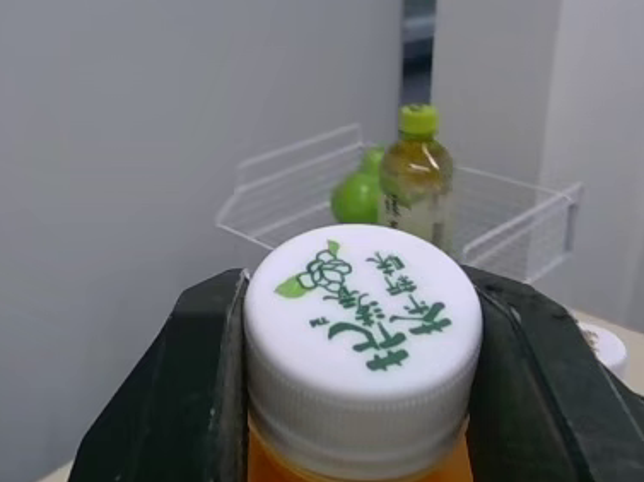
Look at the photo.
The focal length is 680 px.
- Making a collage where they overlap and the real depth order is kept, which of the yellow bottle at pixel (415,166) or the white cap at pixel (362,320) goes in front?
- The white cap.
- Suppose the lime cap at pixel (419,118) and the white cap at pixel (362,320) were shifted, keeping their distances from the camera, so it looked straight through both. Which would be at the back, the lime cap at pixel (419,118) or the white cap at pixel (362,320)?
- The lime cap.
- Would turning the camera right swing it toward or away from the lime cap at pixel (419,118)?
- Toward.
